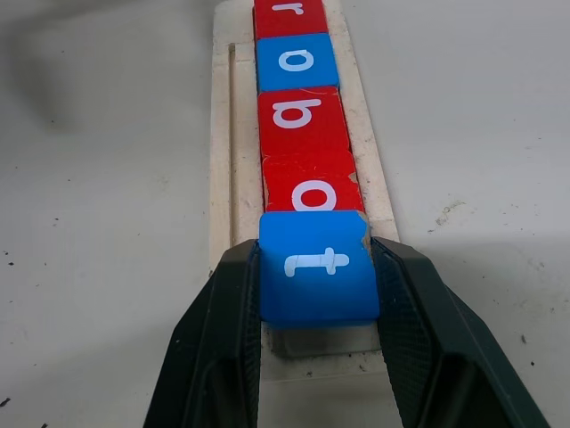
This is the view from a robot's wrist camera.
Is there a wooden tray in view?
Yes
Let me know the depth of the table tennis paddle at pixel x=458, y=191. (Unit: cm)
The camera can't see the table tennis paddle from here.
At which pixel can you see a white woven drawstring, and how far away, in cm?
This image doesn't seem to have a white woven drawstring in it.
